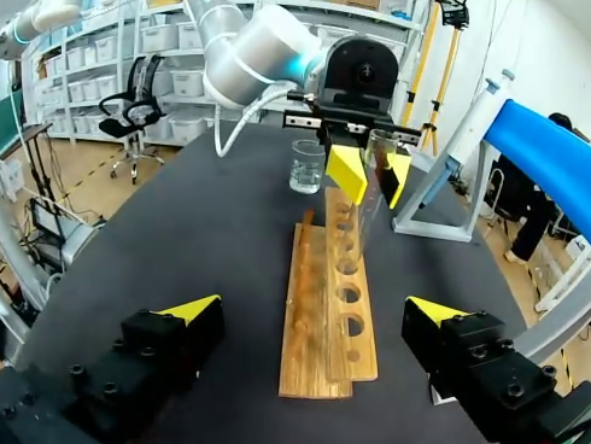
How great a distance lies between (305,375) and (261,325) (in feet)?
0.251

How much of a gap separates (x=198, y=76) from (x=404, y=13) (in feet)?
5.405

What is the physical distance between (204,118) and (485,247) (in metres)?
2.170

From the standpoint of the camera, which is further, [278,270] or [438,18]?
[438,18]

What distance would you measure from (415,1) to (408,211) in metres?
2.283

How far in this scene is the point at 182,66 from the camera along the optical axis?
195.9 cm

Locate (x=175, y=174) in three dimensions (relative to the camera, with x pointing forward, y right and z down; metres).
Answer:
(0.475, -0.247, -0.094)

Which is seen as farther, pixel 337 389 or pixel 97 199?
pixel 97 199

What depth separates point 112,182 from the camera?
1706 mm

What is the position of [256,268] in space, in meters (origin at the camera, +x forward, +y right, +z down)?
(0.320, -0.050, 0.059)

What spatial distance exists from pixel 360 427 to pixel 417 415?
6.2 centimetres

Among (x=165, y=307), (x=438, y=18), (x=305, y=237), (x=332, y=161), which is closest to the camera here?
(x=332, y=161)

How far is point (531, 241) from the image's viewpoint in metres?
1.253

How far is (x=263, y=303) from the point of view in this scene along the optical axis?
28.2cm

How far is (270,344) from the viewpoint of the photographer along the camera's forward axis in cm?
24.2

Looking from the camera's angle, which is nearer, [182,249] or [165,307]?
[165,307]

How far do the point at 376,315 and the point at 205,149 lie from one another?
1.714ft

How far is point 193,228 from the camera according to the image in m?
0.364

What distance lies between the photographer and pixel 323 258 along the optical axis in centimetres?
32.6

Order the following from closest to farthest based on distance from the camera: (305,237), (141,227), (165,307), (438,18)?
(165,307) < (305,237) < (141,227) < (438,18)

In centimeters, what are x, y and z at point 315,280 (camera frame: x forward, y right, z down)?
(29.7, 2.3, 6.9)

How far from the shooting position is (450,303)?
292mm

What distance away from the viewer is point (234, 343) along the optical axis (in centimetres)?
23.8
